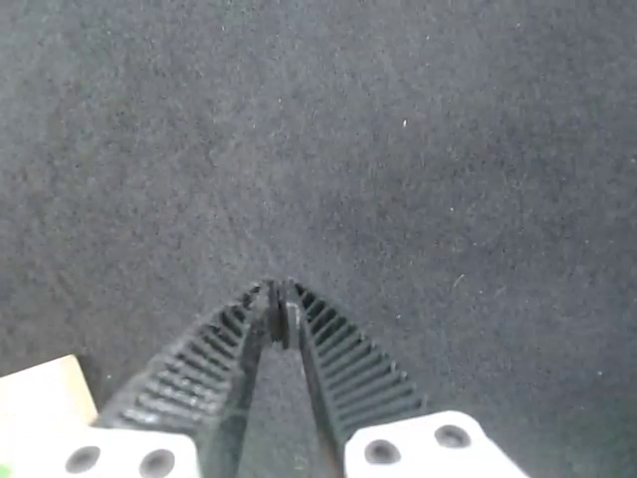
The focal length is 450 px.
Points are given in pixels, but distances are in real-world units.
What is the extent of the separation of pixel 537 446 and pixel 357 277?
79 mm

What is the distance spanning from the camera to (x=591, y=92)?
0.137 m

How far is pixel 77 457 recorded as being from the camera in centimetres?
7.1

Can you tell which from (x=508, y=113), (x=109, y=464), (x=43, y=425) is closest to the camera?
(x=109, y=464)

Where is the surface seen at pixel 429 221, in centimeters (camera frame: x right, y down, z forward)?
(3.7, -0.3, 14.3)

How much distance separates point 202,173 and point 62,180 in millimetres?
49

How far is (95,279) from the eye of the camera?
0.155 meters

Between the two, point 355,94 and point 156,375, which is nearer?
point 156,375

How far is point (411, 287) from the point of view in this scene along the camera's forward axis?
14.5 centimetres

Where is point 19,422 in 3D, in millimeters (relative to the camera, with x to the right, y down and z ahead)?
(-104, 68, 161)

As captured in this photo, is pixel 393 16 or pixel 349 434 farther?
pixel 393 16

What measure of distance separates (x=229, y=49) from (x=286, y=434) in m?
0.129

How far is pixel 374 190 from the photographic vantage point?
0.144 meters

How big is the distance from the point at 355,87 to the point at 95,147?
0.291ft

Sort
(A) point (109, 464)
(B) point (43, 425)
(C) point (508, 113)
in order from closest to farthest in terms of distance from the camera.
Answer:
1. (A) point (109, 464)
2. (C) point (508, 113)
3. (B) point (43, 425)

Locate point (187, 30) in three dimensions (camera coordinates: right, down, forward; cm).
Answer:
(-4.0, -6.5, 14.7)

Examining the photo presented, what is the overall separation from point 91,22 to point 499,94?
0.437ft

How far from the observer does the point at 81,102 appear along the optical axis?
151 millimetres

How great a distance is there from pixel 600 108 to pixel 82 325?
0.182m

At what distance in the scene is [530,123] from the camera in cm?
13.9

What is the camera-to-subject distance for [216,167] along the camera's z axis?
149mm

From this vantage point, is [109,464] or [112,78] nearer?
[109,464]

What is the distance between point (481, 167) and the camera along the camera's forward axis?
141 mm
